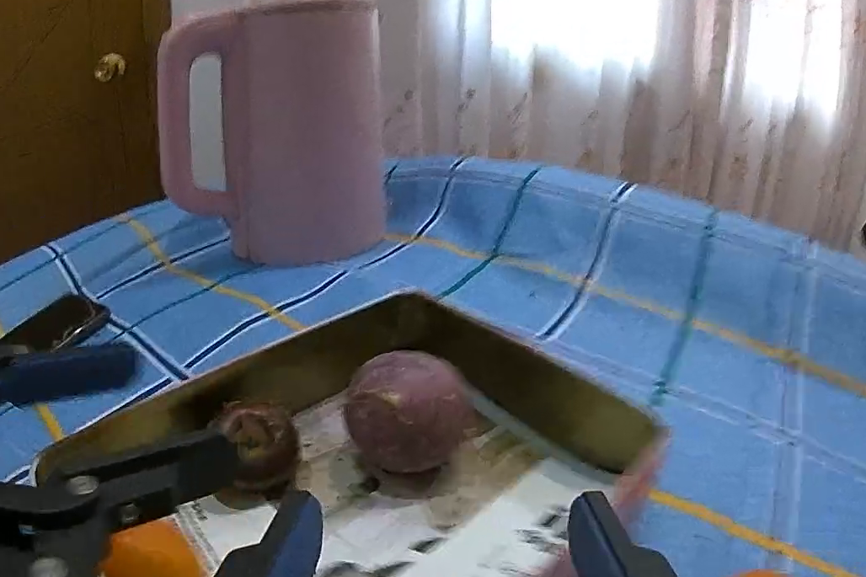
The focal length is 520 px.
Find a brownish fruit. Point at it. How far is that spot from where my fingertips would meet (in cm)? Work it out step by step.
Where the fingertips would meet: pixel (446, 509), depth ~ 12.9 cm
Brownish fruit: pixel (405, 412), depth ~ 18.8 cm
Ahead = object depth - fingertip depth = 18.8 - 12.9 = 5.9 cm
Right of the fingertips ~ -1.4 cm
Down from the fingertips ~ -2.0 cm
Straight-line distance = sqrt(ahead**2 + right**2 + down**2) = sqrt(5.9**2 + (-1.4)**2 + (-2.0)**2) = 6.4 cm
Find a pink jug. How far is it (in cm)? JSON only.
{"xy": [302, 195], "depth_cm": 37.4}
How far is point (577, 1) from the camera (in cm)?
96.4
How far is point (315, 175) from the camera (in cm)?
36.9
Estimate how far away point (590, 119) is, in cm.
111.7
